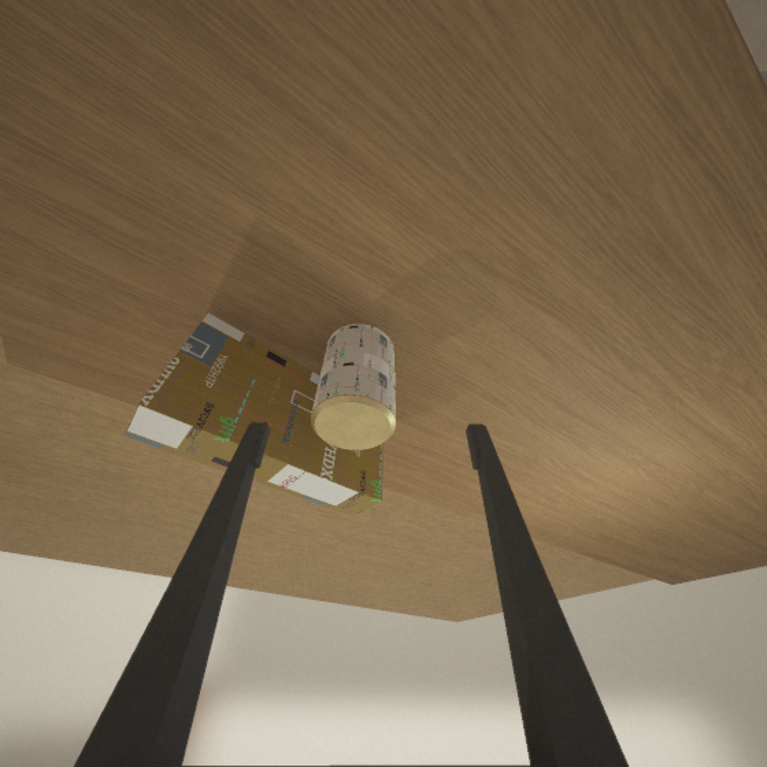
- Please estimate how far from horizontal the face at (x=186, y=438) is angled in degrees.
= 0
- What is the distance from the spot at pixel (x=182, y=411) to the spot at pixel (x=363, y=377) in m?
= 0.14
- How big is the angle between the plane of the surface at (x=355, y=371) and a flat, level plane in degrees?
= 90
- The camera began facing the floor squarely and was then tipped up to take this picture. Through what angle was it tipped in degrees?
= 44
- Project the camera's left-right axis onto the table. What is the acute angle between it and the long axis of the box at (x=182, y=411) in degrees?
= 41
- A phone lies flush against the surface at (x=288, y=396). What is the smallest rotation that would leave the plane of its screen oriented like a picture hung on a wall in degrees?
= 0
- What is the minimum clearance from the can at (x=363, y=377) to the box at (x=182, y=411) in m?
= 0.03
